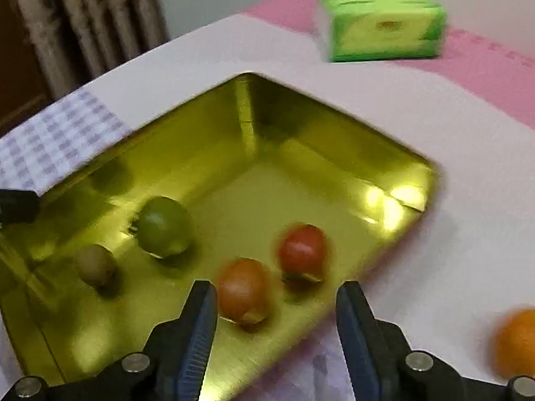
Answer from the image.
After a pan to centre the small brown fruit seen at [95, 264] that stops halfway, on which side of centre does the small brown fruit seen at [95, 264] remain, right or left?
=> left
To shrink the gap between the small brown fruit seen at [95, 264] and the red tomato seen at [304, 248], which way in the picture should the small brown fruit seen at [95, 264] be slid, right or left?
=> right
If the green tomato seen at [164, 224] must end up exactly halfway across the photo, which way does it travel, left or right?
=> right
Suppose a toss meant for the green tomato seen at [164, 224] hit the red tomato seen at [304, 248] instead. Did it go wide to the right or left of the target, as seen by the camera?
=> right
